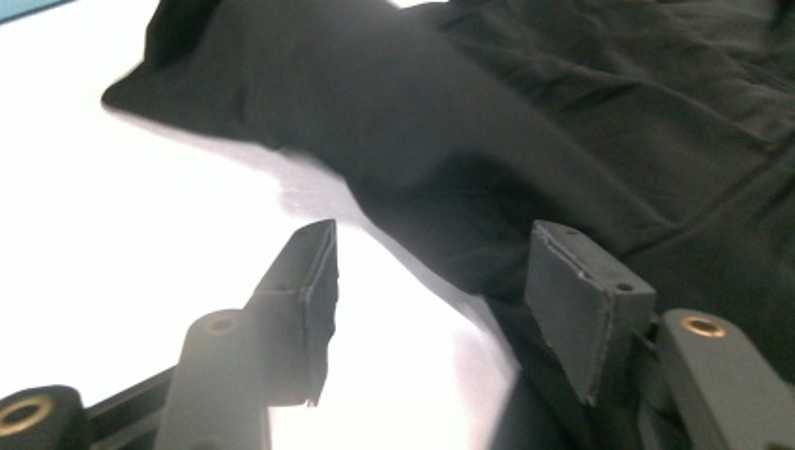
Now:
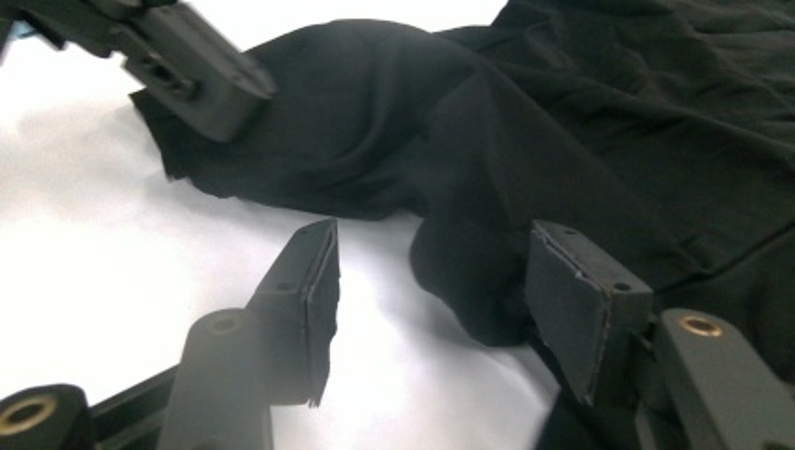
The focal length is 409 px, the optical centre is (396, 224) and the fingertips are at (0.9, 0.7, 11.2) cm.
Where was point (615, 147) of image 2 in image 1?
[573, 115]
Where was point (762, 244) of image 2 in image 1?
[719, 203]
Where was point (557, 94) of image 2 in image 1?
[513, 66]
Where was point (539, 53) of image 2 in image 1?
[497, 28]
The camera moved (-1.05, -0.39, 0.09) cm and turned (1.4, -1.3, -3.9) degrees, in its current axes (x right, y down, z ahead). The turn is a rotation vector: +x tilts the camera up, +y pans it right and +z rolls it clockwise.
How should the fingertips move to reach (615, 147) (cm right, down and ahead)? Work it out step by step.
In image 1: (573, 115)
Lens distortion: small
Without the rotation = (573, 115) rotated by (-1.4, 1.3, 3.9) degrees = (590, 137)
Parallax in x = 590 - 615 = -25 px
Pixels from centre = 590 - 396 = 194 px
Depth = (focal length * move right - pixels from centre * move ahead) / parallax = (409 * (-1.05) - 194 * 0.09) / (-25) = (-429.45 - 17.46) / (-25) = -446.91 / (-25) = 17.9 cm
Right of the camera = (x - centre x) * depth / focal length = (615 - 396) * 17.9 / 409 = 9.6 cm
Down from the camera = (y - centre y) * depth / focal length = (147 - 224) * 17.9 / 409 = -3.4 cm
From the fingertips = (right, down, depth) - fingertips = (9.6, -3.4, 17.9) - (0.9, 0.7, 11.2) = (8.7, -4.1, 6.7) cm
Would closing now pinch that exact spot? no
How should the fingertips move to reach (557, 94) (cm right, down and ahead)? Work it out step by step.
In image 1: (513, 66)
Lens distortion: small
Without the rotation = (513, 66) rotated by (-1.4, 1.3, 3.9) degrees = (532, 85)
Parallax in x = 532 - 557 = -25 px
Pixels from centre = 532 - 396 = 136 px
Depth = (focal length * move right - pixels from centre * move ahead) / parallax = (409 * (-1.05) - 136 * 0.09) / (-25) = (-429.45 - 12.24) / (-25) = -441.69 / (-25) = 17.7 cm
Right of the camera = (x - centre x) * depth / focal length = (557 - 396) * 17.7 / 409 = 7.0 cm
Down from the camera = (y - centre y) * depth / focal length = (94 - 224) * 17.7 / 409 = -5.6 cm
From the fingertips = (right, down, depth) - fingertips = (7.0, -5.6, 17.7) - (0.9, 0.7, 11.2) = (6.1, -6.3, 6.5) cm
Would closing now pinch that exact spot? no
